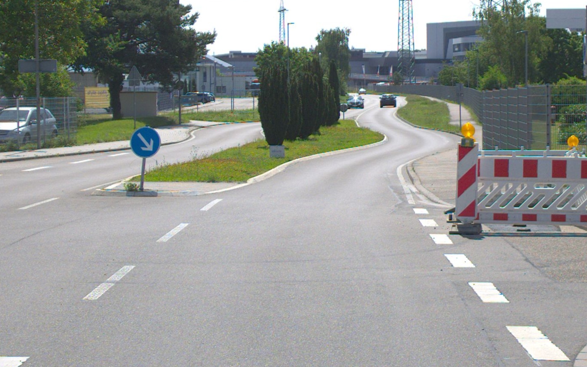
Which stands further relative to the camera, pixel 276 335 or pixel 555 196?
pixel 555 196

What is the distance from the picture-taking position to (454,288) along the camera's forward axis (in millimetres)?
13645

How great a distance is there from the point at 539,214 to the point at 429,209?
4.62 metres

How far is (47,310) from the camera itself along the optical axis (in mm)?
11740

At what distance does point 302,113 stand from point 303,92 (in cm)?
660

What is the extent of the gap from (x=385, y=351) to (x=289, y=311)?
6.84 feet

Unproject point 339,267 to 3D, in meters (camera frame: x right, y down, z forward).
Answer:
(0.48, 0.88, 15.35)

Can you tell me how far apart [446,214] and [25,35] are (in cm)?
4936

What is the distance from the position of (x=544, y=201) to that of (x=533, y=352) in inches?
585

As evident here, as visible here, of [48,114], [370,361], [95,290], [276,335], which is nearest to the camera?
[370,361]

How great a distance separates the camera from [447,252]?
676 inches

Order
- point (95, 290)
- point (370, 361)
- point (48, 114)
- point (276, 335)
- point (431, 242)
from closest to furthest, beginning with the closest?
1. point (370, 361)
2. point (276, 335)
3. point (95, 290)
4. point (431, 242)
5. point (48, 114)

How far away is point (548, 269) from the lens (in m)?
15.5

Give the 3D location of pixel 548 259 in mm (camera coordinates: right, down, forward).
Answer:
(2847, 842, 16352)

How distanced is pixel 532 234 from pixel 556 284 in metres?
6.30

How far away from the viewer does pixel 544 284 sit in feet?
46.0

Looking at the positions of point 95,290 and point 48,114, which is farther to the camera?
point 48,114

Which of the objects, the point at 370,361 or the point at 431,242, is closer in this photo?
the point at 370,361

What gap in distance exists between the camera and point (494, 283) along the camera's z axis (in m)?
14.0

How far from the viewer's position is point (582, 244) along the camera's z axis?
723 inches

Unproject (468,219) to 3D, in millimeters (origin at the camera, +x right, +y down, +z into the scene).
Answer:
(2679, 548, 22374)

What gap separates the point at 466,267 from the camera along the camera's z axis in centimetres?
1554

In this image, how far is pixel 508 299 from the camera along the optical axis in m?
12.9
